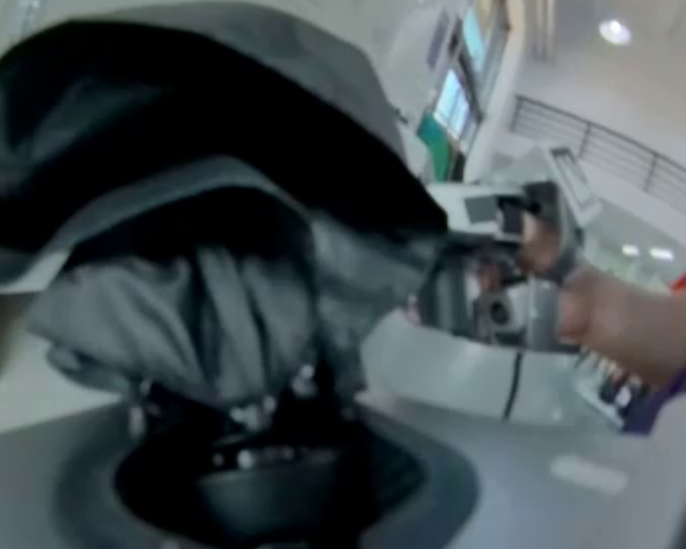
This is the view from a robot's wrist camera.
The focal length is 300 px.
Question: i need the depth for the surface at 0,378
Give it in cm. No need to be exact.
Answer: Roughly 34 cm from the viewpoint.

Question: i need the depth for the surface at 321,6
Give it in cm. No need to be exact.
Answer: Roughly 50 cm from the viewpoint.

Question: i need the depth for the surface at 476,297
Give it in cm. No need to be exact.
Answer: Roughly 22 cm from the viewpoint.

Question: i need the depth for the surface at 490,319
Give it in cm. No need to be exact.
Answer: Roughly 21 cm from the viewpoint.

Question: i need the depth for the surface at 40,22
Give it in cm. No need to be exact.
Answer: Roughly 16 cm from the viewpoint.

